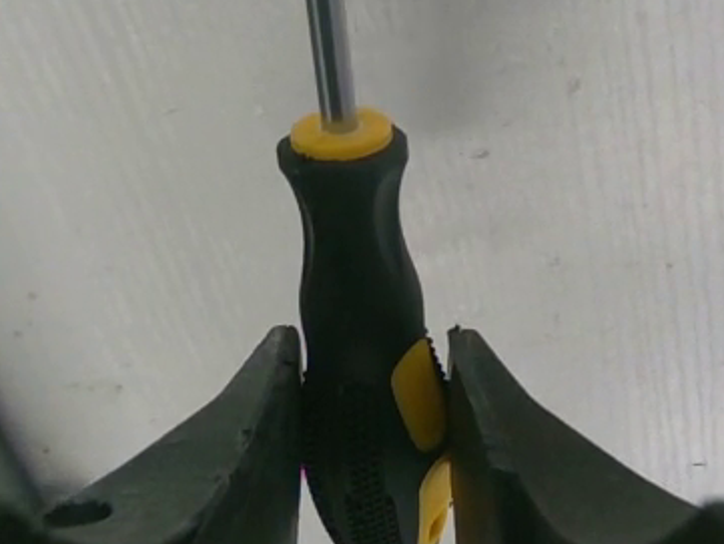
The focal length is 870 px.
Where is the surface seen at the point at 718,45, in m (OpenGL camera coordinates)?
(0.084, 0.053, -0.197)

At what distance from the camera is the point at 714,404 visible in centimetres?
24.9

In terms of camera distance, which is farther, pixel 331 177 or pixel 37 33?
pixel 37 33

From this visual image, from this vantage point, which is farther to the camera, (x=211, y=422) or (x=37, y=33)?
(x=37, y=33)

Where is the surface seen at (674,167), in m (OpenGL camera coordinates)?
(0.079, 0.026, -0.214)

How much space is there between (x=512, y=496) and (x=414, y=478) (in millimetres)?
66

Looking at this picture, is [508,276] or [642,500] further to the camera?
[508,276]

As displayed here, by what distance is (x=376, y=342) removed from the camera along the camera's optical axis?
131 millimetres

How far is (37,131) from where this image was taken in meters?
0.236

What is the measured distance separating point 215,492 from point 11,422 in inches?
9.46

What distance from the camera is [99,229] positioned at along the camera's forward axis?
9.82 inches

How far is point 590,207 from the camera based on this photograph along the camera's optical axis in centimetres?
22.3

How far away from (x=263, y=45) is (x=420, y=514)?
0.124m

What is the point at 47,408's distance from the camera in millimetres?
288

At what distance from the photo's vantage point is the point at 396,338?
0.132 m

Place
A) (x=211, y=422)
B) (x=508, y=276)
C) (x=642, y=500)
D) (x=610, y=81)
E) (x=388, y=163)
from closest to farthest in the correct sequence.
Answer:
(x=642, y=500) → (x=211, y=422) → (x=388, y=163) → (x=610, y=81) → (x=508, y=276)

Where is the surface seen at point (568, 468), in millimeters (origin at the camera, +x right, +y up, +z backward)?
(20, -19, -84)

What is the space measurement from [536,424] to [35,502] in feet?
0.826

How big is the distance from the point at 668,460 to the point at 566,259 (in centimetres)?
7.7

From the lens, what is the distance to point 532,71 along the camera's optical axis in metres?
0.207

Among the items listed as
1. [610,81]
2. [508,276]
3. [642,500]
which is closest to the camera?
[642,500]

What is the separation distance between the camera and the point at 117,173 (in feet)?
0.785

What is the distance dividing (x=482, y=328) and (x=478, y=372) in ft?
0.437
